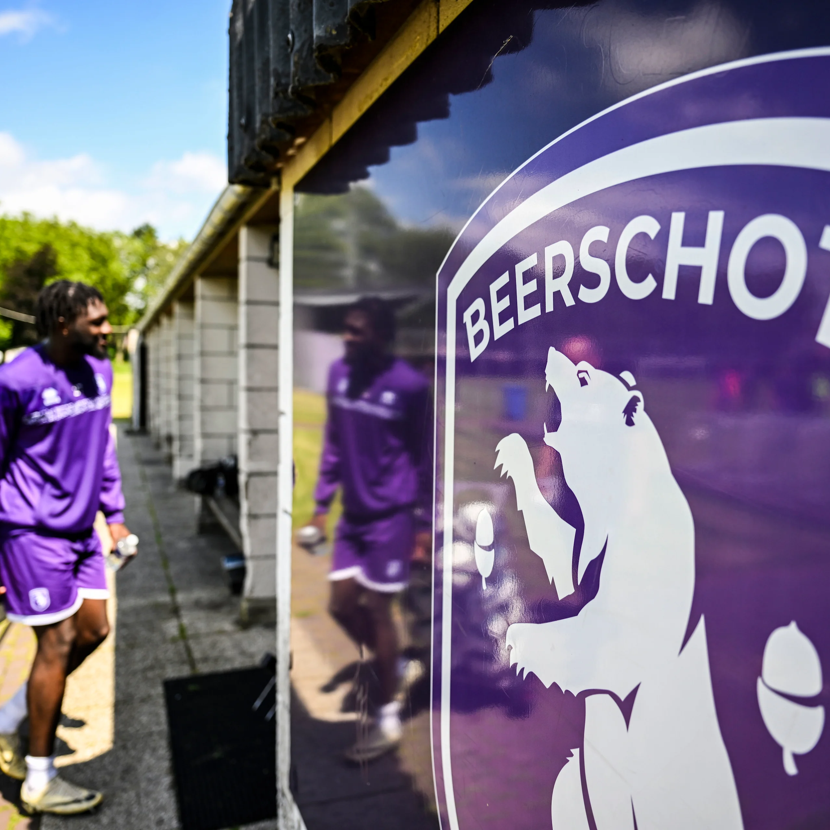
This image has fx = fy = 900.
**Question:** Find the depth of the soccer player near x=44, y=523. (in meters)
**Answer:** 2.92 m

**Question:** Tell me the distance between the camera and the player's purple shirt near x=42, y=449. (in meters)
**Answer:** 2.93 m

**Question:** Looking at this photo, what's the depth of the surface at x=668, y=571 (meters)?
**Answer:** 1.27 m

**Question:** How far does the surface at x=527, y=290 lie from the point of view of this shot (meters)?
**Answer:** 1.52 m

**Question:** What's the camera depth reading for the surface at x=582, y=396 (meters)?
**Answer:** 1.42 m

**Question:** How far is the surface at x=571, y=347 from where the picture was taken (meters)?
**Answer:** 1.43 m

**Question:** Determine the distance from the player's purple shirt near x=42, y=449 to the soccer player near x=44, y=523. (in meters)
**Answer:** 0.24 m

